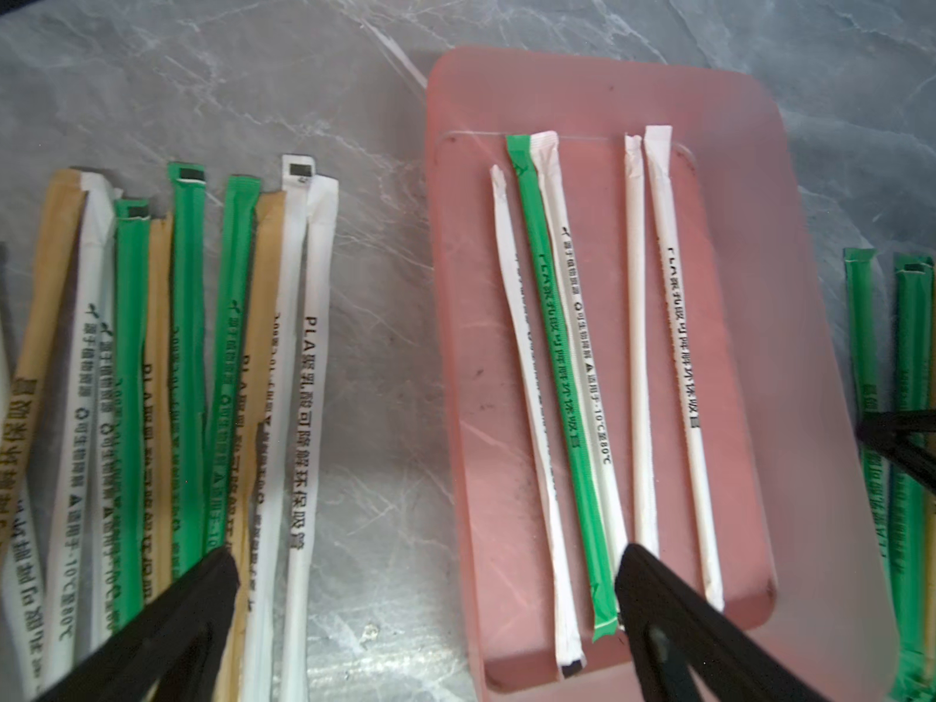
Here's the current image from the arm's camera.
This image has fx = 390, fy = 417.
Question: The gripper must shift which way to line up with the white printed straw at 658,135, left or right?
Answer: In this image, the white printed straw at 658,135 sits on the gripper's right.

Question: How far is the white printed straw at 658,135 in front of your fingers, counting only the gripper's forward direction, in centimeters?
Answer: Projected onto the approach axis, the distance from the fingertips to the white printed straw at 658,135 comes to 18 cm.

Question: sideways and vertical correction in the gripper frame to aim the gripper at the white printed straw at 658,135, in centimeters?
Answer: To center the white printed straw at 658,135 on the tool axis, the gripper moves 13 cm right and 9 cm up.

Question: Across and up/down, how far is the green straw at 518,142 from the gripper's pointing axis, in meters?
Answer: Aligning the claw with the green straw at 518,142 in the gripper's frame takes 0.05 m right and 0.08 m up.

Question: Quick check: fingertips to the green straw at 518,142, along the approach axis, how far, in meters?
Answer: The approach depth from the fingertips to the green straw at 518,142 is about 0.17 m.

